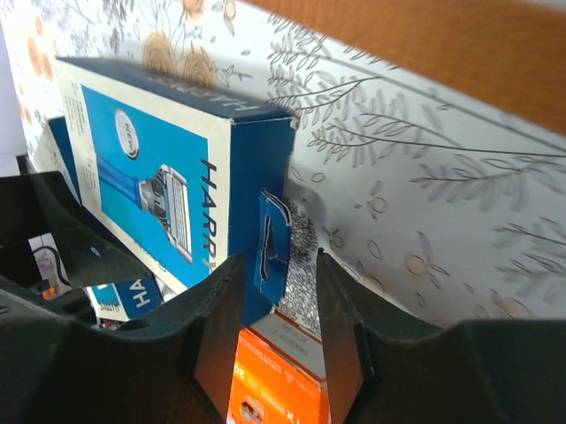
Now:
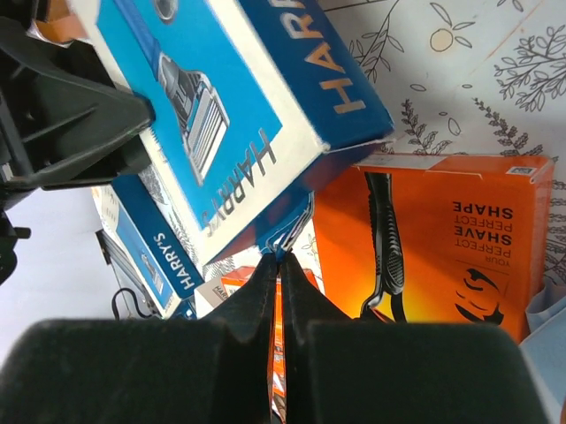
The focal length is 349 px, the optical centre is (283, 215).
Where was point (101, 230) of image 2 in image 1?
[24, 156]
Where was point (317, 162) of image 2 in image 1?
moved
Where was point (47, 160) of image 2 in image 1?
out of view
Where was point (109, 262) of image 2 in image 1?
hidden
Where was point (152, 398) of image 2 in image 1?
on the gripper
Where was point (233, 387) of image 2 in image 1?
on the gripper
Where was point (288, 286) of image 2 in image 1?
on the gripper
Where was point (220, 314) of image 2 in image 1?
on the gripper
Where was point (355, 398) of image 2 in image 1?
on the gripper
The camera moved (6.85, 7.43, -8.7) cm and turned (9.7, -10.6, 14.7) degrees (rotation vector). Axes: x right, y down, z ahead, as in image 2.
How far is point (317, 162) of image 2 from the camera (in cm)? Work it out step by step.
Same point in image 1: it moved, so can't triangulate
Depth ~ 10.5 cm
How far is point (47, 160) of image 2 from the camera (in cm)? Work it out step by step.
Same point in image 1: out of view, so can't triangulate
Depth ~ 19.7 cm
